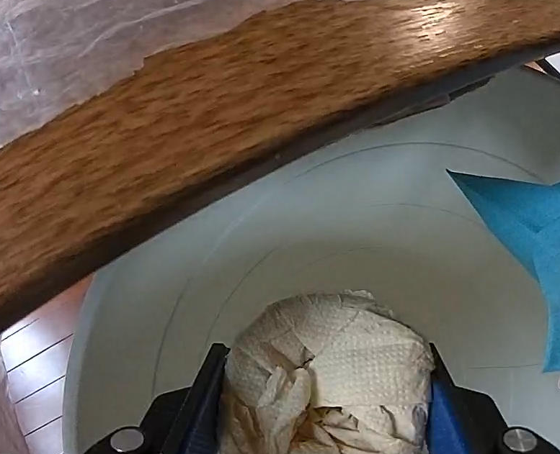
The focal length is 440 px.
- From this vantage point, how far off is the crumpled paper wad near 332,395?
- about 8.5cm
- depth of the surface at 265,408
- about 8.4cm
- How far is it from the crumpled paper wad near 332,395 over to the surface at 416,390?
- about 1.8cm
- Estimate, in the real 3D scene, the distance from the surface at 323,358 to the surface at 294,418.
- about 1.4cm
- how far away is the surface at 464,399 from the surface at 331,385
- about 2.8cm
- If I'm looking through this camera, how far away is the surface at 294,418?
- about 8.2cm
- how far the surface at 351,427 from the surface at 265,408
- about 1.8cm
- What depth would a depth sensor at the camera report for the surface at 416,390?
- about 8.3cm
